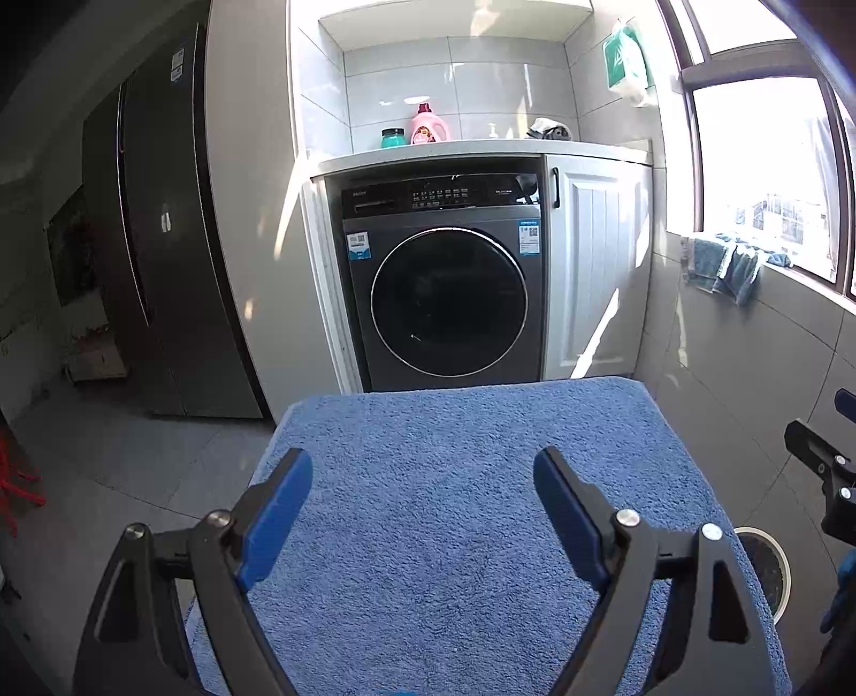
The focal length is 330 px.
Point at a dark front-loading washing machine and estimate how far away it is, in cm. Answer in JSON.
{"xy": [444, 255], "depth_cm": 90.8}
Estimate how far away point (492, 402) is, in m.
0.481
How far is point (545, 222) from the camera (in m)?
0.882
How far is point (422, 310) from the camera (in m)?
0.992
